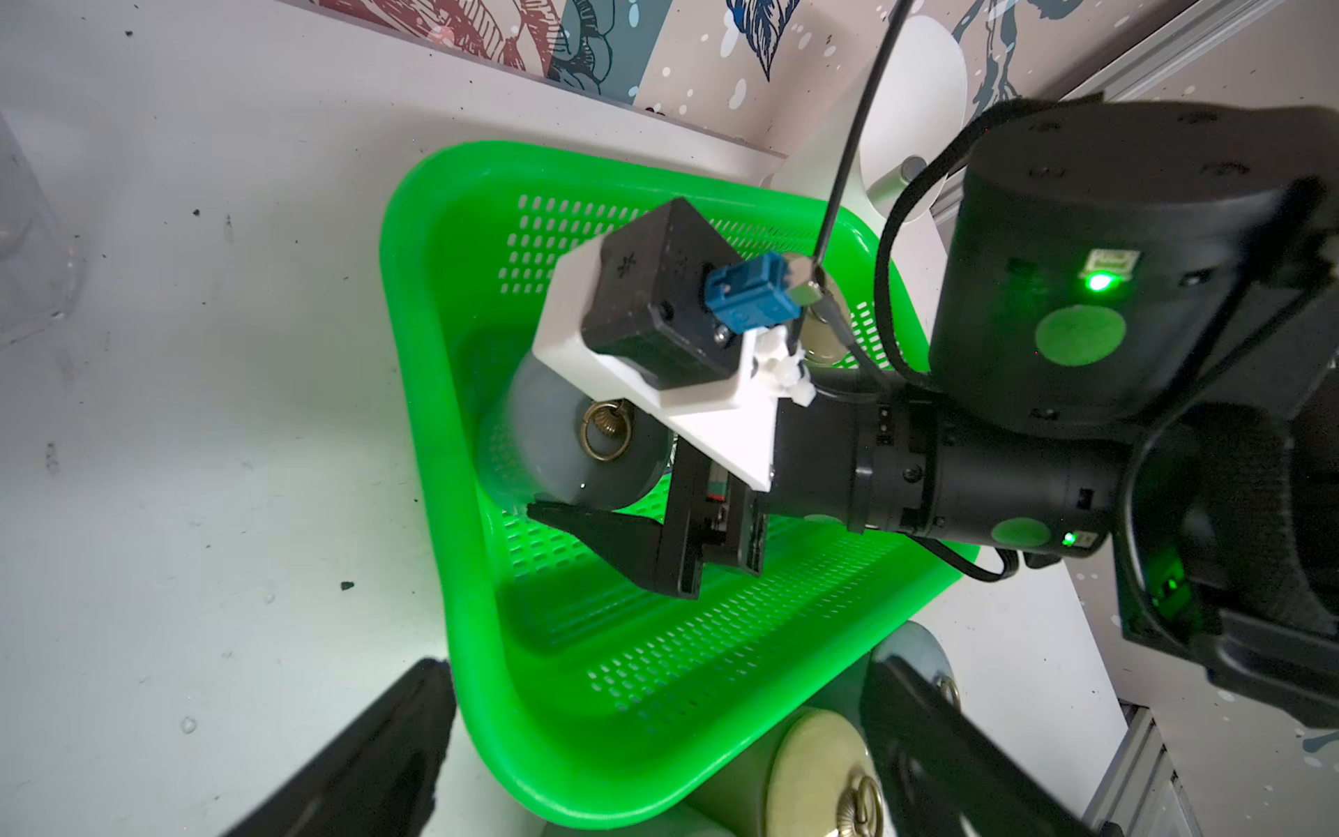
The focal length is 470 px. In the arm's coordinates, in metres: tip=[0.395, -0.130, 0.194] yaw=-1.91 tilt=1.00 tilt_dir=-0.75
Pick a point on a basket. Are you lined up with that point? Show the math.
Basket: pixel (434, 304)
Where the gripper would land if lowered straight down: (471, 647)
Offset right in the picture ~ -0.051 m
Offset up in the picture ~ 0.115 m
Picture right, in the arm's axes = (cos(yaw), sin(yaw)) = (cos(-1.91), sin(-1.91)) = (-0.333, -0.943)
Picture up, in the arm's axes = (-sin(yaw), cos(yaw)) = (0.943, -0.333)
Move = offset right * picture right + offset up * picture up = -0.051 * (-0.333, -0.943) + 0.115 * (0.943, -0.333) = (0.125, 0.010) m
Goal = tip + move = (0.395, -0.130) + (0.125, 0.010) = (0.520, -0.120) m
Distance to move = sqrt(0.125**2 + 0.010**2) = 0.125 m
Lined up (within 0.02 m)? 0.125 >= 0.02, so no
